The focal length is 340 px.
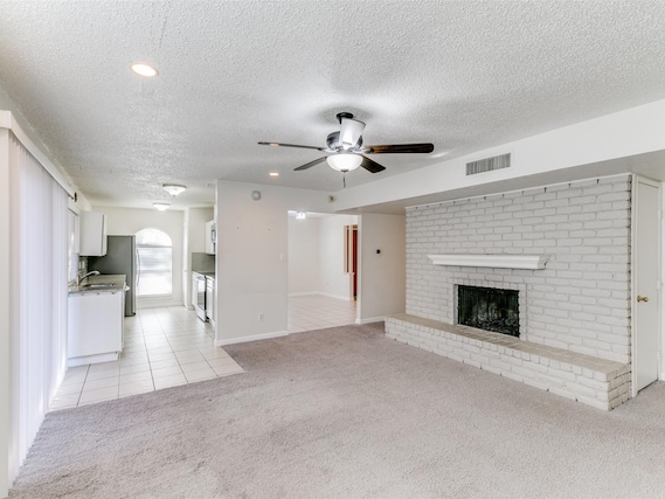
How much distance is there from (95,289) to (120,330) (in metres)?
0.61

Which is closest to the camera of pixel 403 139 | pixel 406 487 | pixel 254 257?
pixel 406 487

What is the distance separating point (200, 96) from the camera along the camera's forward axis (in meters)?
2.39

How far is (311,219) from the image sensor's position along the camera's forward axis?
10.5 metres

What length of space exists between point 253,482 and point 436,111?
114 inches

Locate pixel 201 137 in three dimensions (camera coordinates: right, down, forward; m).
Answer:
(-1.26, -1.08, 3.24)

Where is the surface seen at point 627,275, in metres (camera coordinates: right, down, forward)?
(2.83, 0.25, 3.28)

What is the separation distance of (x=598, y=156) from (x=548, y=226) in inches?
48.0

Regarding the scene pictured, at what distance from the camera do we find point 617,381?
3109 mm

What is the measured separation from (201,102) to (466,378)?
3699 mm

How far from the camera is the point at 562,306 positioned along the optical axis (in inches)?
149

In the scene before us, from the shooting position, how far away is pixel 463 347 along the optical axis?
167 inches

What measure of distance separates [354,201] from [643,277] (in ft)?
12.5

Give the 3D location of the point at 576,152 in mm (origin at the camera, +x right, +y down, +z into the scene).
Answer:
(2113, -840, 2949)

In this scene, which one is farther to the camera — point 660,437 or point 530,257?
point 530,257

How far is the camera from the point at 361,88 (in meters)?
2.27

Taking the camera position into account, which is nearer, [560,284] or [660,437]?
[660,437]

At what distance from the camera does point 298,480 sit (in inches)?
81.9

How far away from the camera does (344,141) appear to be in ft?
8.72

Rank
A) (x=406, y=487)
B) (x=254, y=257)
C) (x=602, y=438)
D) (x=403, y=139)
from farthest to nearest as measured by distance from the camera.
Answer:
1. (x=254, y=257)
2. (x=403, y=139)
3. (x=602, y=438)
4. (x=406, y=487)

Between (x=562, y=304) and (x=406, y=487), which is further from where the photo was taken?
(x=562, y=304)

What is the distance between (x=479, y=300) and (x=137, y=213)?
772cm

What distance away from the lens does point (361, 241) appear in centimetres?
655
